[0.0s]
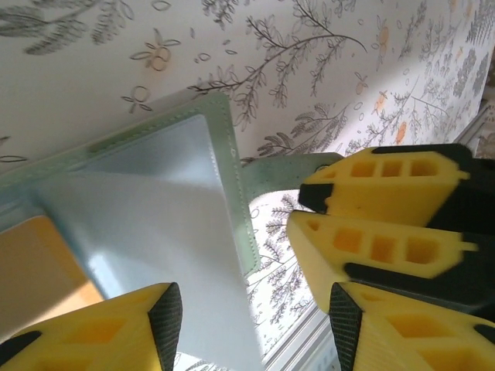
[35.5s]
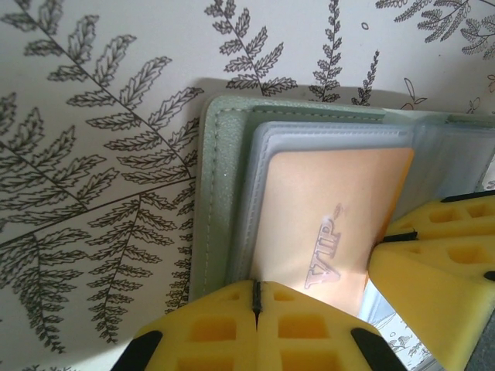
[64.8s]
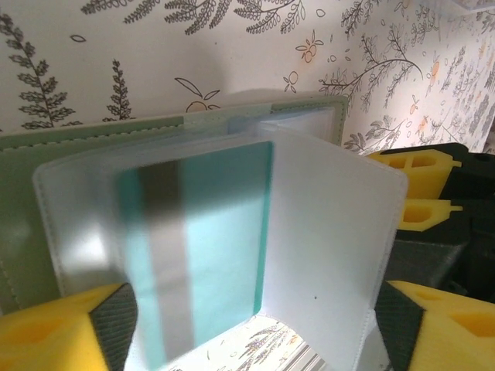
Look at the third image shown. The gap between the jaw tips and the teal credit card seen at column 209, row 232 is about 1 in.
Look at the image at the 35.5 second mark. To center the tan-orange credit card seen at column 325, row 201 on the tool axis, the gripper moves 1 in right and 1 in up.
